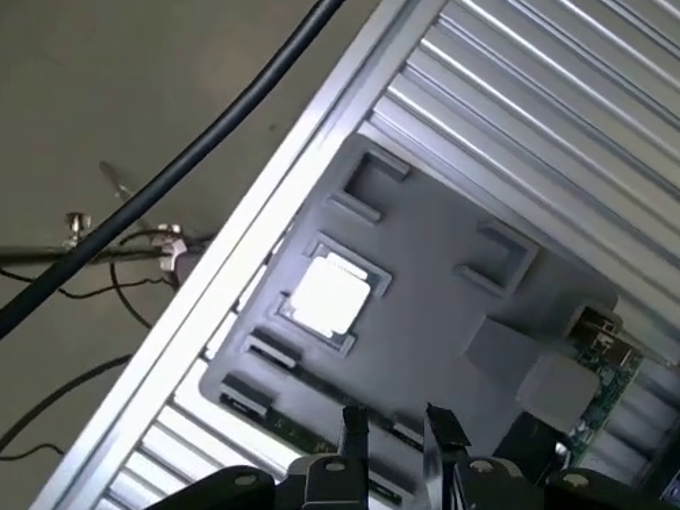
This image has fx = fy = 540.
Can you estimate how far the surface at (550, 329) is from the surface at (397, 371)?
roughly 10.4 cm
Which is farther out, the surface at (397, 371) or the surface at (59, 324)?
the surface at (59, 324)
So how far away from us is the surface at (552, 166) in this picture?
roughly 36.6 cm
